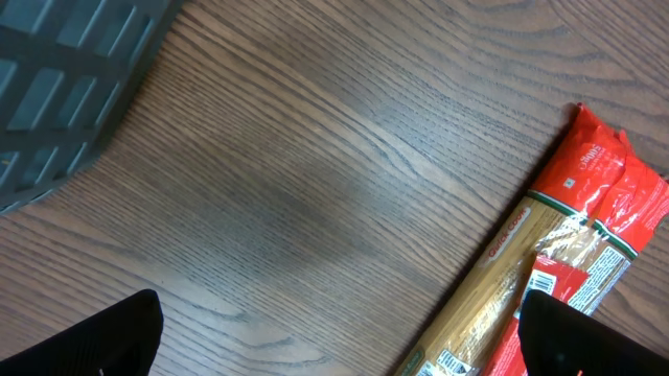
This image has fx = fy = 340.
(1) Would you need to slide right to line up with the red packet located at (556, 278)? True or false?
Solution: True.
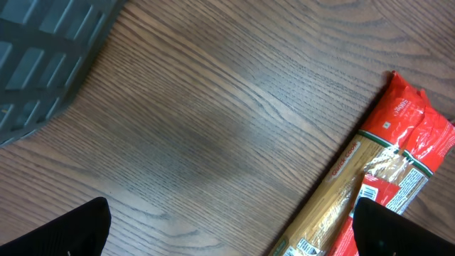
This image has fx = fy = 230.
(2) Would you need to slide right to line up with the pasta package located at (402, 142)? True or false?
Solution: True.
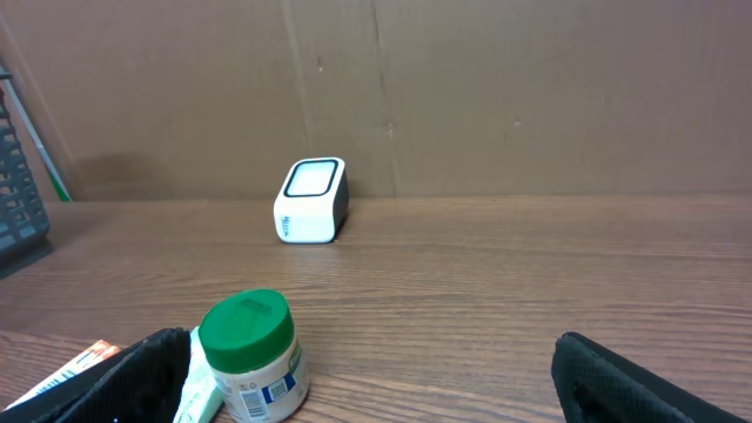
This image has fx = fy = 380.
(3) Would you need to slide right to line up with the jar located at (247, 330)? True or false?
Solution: False.
